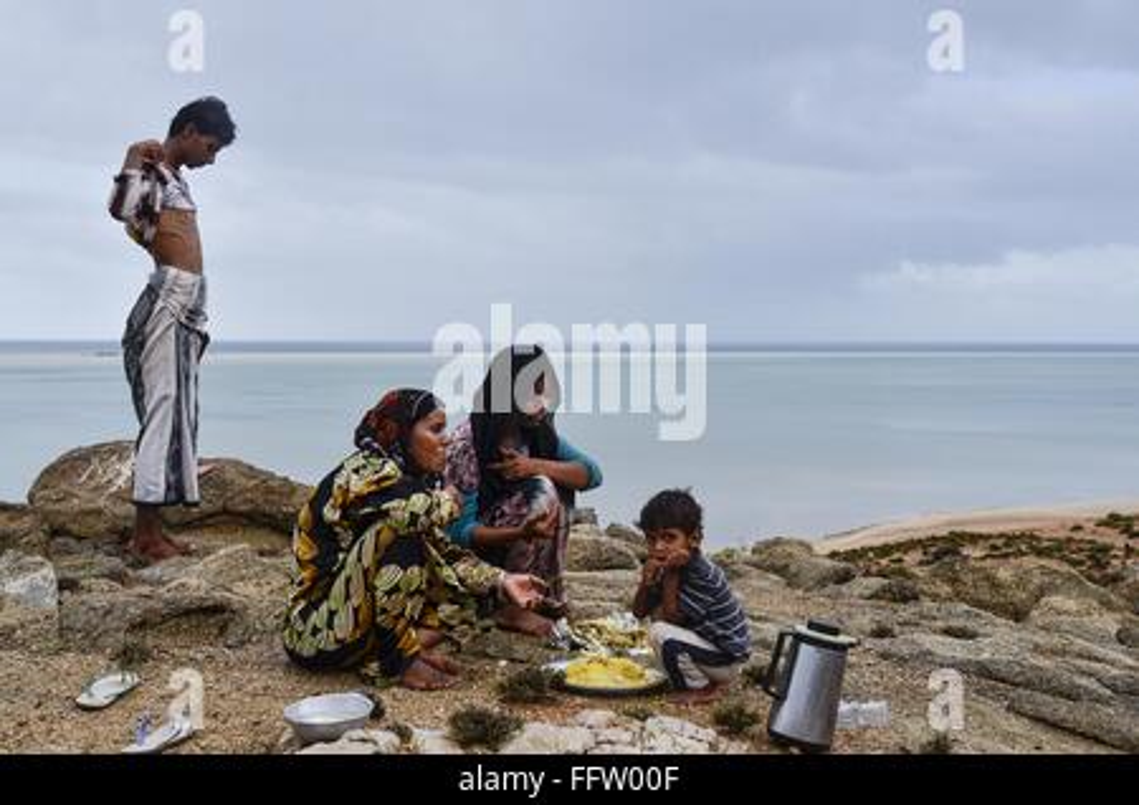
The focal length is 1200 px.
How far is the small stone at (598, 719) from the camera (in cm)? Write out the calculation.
Opposite edges: (573, 720), (619, 718)
Actual size: about 20.5 cm
Size in pixels = sqrt((619 - 573)^2 + (720 - 718)^2) = 46 px
Depth = focal length * actual size / size in pixels = 1200 * 20.5 / 46 = 534.8 cm
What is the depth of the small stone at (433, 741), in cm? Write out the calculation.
Opposite edges: (410, 747), (462, 749)
Actual size: about 22.3 cm
Size in pixels = sqrt((462 - 410)^2 + (749 - 747)^2) = 52 px
Depth = focal length * actual size / size in pixels = 1200 * 22.3 / 52 = 514.6 cm
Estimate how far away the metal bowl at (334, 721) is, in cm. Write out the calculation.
Opposite edges: (285, 722), (375, 707)
Actual size: about 38.6 cm
Size in pixels = sqrt((375 - 285)^2 + (722 - 707)^2) = 91 px
Depth = focal length * actual size / size in pixels = 1200 * 38.6 / 91 = 509.0 cm
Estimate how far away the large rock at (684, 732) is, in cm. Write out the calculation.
Opposite edges: (641, 736), (718, 737)
Actual size: about 33.5 cm
Size in pixels = sqrt((718 - 641)^2 + (737 - 736)^2) = 77 px
Depth = focal length * actual size / size in pixels = 1200 * 33.5 / 77 = 522.1 cm
